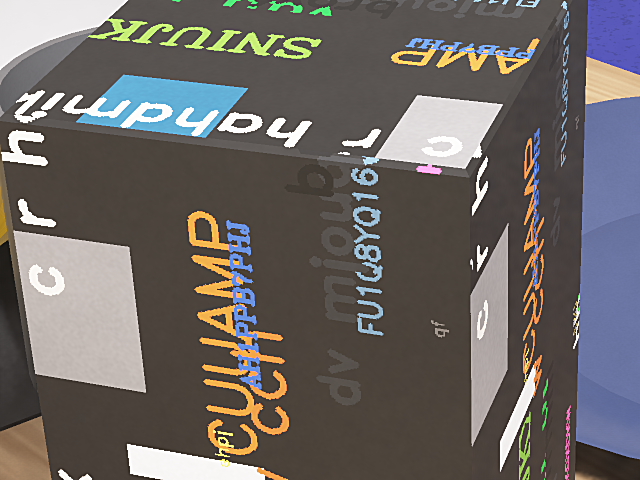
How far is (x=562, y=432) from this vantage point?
12.66 inches

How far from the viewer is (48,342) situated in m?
0.271

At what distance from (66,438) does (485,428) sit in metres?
0.066

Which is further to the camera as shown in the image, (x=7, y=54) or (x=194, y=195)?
(x=7, y=54)

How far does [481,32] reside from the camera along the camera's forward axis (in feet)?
0.884

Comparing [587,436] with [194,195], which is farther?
[587,436]

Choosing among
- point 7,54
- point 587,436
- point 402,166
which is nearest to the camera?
point 402,166

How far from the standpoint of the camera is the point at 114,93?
0.844 feet

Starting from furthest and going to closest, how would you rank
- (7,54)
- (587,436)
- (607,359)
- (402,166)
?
1. (7,54)
2. (607,359)
3. (587,436)
4. (402,166)

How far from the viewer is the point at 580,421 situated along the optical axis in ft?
1.584

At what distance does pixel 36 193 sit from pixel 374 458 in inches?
2.41

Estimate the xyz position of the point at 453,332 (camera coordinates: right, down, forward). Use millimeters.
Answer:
(18, 12, 245)

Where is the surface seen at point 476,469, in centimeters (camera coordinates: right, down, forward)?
(2.2, 3.3, 25.8)

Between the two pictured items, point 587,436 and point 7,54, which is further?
point 7,54

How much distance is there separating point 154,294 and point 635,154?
1.272 feet

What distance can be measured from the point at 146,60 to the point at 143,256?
30mm

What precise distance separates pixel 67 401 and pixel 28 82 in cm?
26.8

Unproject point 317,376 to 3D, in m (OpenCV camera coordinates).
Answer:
(0.000, 0.019, 0.257)

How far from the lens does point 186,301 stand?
0.258 metres

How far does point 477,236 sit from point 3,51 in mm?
490

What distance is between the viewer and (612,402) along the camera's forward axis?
508 mm

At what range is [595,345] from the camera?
53.8cm

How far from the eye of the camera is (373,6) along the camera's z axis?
0.919 ft
